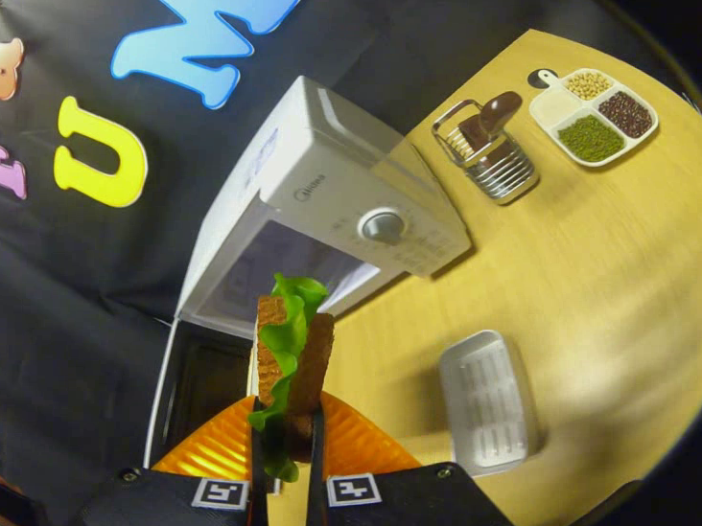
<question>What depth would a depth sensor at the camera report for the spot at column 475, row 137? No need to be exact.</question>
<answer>31cm.</answer>
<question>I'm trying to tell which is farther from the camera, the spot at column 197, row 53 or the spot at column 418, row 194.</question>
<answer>The spot at column 197, row 53.</answer>
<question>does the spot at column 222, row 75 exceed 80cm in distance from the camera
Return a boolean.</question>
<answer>False</answer>
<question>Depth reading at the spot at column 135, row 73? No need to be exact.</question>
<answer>39cm.</answer>
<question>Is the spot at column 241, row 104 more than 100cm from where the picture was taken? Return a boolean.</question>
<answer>False</answer>
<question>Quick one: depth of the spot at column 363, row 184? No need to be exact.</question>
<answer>27cm.</answer>
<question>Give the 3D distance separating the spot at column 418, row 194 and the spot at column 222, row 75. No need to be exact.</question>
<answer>49cm.</answer>
